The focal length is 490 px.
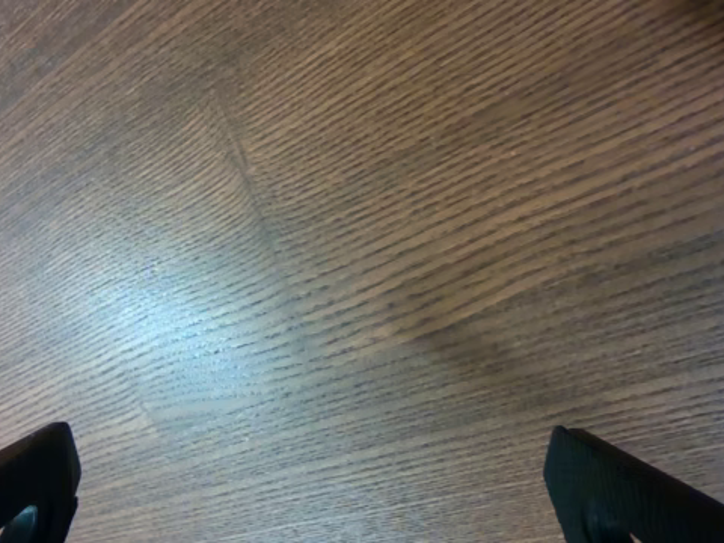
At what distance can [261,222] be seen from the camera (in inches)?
6.27

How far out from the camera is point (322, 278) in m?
0.154

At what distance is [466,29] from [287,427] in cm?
13.3

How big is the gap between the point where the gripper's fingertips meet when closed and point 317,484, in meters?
0.075

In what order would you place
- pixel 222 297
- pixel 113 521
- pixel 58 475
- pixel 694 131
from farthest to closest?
pixel 113 521
pixel 222 297
pixel 694 131
pixel 58 475

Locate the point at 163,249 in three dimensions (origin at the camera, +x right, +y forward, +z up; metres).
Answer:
(-0.072, 0.172, 0.008)

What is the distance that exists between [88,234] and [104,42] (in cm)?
7.2

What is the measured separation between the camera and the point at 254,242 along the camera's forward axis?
161 mm

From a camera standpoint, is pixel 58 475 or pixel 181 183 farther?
pixel 181 183

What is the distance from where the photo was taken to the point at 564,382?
0.135 metres

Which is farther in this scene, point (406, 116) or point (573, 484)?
point (406, 116)

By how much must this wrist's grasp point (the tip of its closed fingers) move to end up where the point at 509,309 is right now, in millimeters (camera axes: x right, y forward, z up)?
(48, 44, 24)

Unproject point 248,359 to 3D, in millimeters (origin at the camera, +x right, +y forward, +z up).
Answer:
(-39, 165, -30)

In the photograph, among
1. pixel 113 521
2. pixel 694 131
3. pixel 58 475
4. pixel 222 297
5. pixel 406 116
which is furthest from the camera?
pixel 113 521

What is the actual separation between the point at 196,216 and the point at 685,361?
0.488 ft

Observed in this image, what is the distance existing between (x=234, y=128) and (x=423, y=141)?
63 mm

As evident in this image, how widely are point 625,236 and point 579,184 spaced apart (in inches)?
0.67

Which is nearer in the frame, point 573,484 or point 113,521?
point 573,484

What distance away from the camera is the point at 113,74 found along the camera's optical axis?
173mm

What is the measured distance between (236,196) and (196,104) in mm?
35

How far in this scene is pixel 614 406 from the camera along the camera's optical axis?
13.2 centimetres

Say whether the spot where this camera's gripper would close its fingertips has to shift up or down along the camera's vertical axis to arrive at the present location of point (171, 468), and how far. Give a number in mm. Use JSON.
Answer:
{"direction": "down", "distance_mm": 40}

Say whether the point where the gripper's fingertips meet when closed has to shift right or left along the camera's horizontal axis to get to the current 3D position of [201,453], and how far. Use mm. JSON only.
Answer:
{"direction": "left", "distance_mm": 51}

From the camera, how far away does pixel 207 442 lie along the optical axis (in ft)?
0.566

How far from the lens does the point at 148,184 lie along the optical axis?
0.564 feet

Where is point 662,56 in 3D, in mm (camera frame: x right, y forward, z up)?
(72, 123, 52)

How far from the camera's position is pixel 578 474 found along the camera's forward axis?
88 mm
